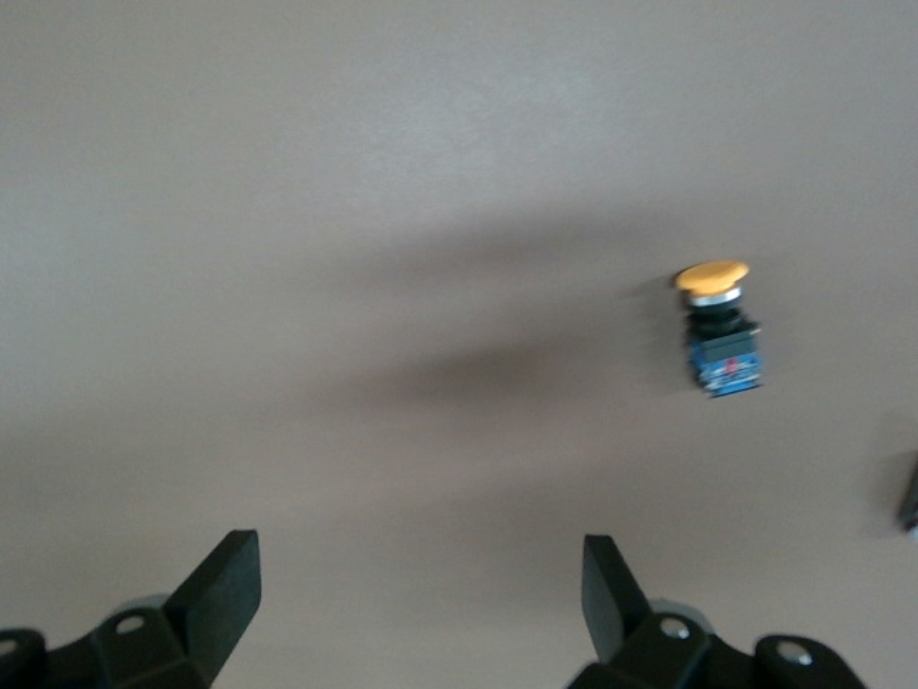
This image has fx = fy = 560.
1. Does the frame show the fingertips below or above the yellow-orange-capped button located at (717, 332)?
Below
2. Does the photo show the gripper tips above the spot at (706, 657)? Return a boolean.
True
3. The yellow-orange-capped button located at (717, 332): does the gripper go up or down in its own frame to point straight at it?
up
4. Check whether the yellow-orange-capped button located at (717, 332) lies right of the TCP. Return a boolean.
True
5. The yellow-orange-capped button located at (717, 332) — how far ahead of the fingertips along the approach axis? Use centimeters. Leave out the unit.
18
